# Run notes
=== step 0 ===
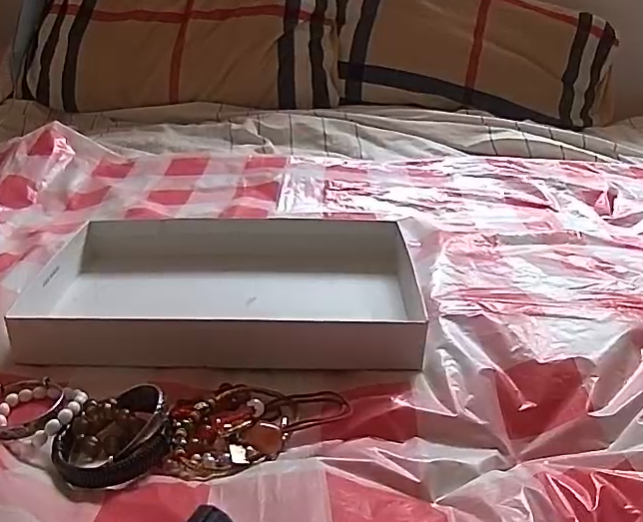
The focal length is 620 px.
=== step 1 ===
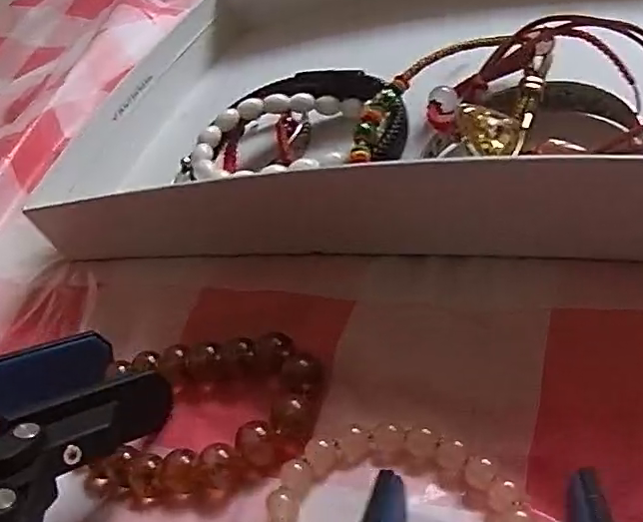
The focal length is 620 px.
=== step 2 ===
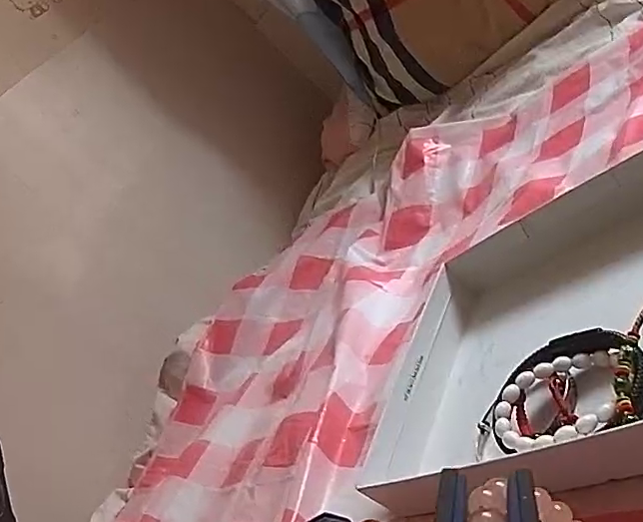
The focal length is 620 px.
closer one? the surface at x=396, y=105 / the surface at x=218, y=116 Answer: the surface at x=396, y=105
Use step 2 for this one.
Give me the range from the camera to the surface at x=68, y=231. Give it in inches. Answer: 40.4 inches
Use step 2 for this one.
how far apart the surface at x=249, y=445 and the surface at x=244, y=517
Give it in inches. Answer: 5.9 inches
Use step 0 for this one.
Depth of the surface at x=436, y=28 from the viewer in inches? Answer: 44.5 inches
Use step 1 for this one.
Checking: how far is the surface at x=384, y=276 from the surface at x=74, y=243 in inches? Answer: 5.9 inches
